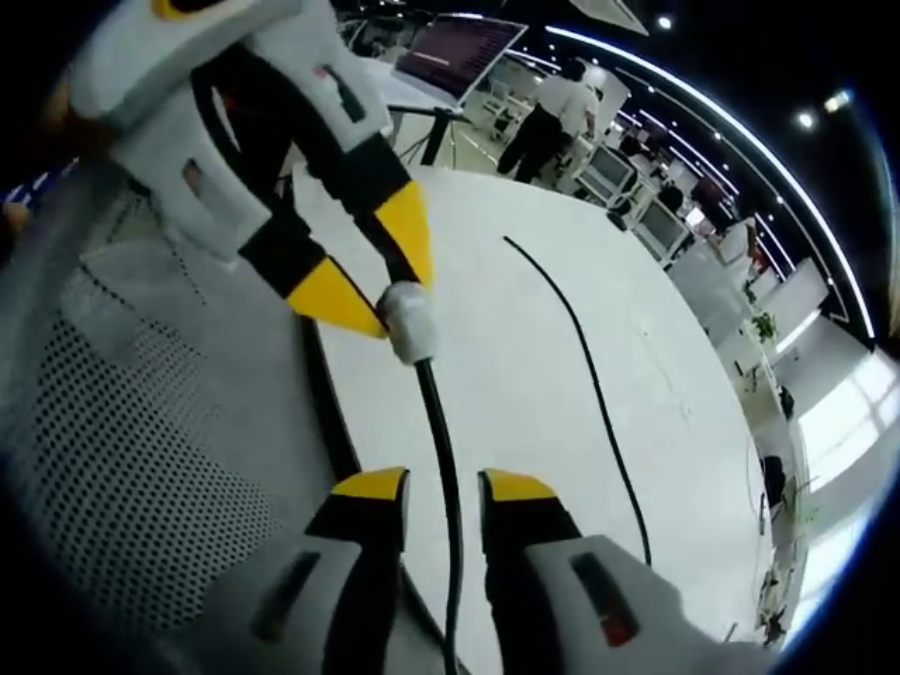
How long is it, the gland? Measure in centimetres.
3.1
